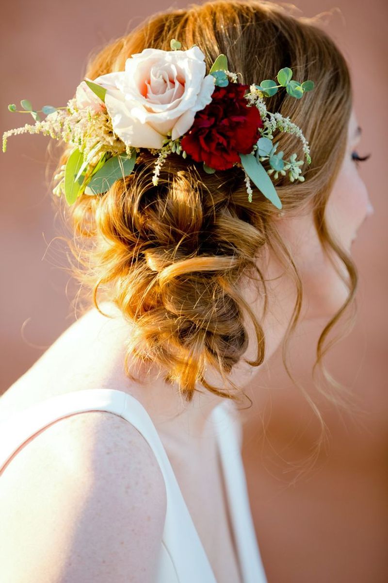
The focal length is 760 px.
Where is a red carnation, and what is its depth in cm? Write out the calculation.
Position in the image: (223, 129)
Opposite edges: (202, 161), (248, 86)
Span in pixels = sqrt((248 - 202)^2 + (161 - 86)^2) = 88 px
Real span: about 5.8 cm
Distance = focal length * real span / span in pixels = 760 * 5.8 / 88 = 50.1 cm
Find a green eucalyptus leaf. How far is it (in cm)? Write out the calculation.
Position in the image: (260, 177)
Opposite edges: (243, 154), (281, 208)
Span in pixels = sqrt((281 - 243)^2 + (208 - 154)^2) = 66 px
Real span: about 4.4 cm
Distance = focal length * real span / span in pixels = 760 * 4.4 / 66 = 50.7 cm
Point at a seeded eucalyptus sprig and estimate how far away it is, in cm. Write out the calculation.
Position in the image: (285, 83)
Opposite edges: (256, 85), (313, 85)
Span in pixels = 313 - 256 = 57 px
Real span: about 3.8 cm
Distance = focal length * real span / span in pixels = 760 * 3.8 / 57 = 50.7 cm
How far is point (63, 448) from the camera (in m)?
0.46
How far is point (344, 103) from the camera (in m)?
0.58
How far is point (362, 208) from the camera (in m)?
0.63
